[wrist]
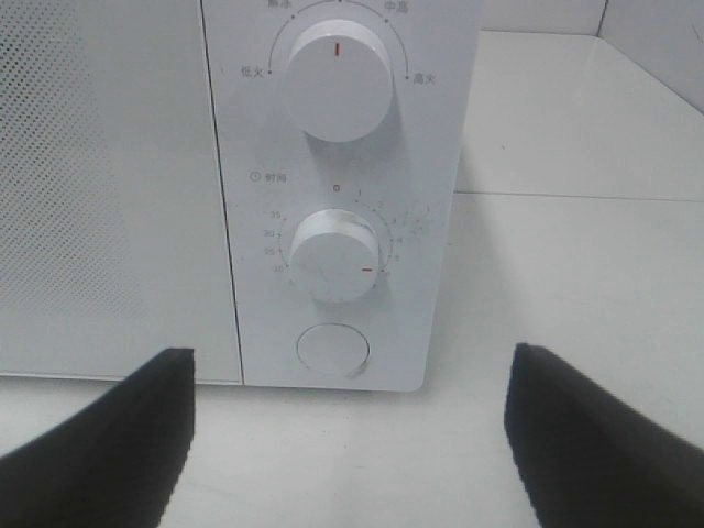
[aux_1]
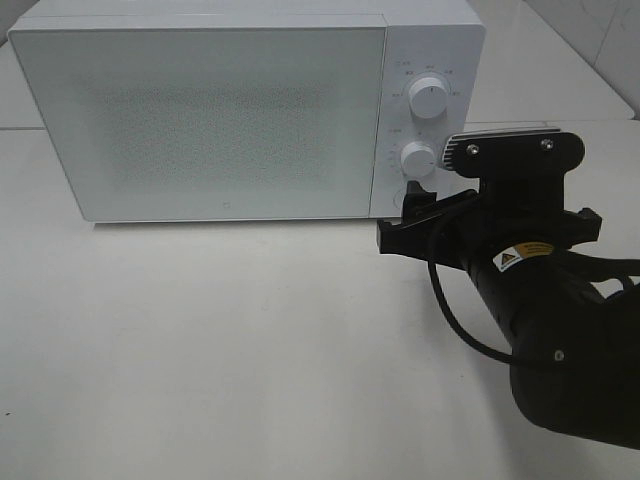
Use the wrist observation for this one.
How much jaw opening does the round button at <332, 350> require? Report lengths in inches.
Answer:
1.4 inches.
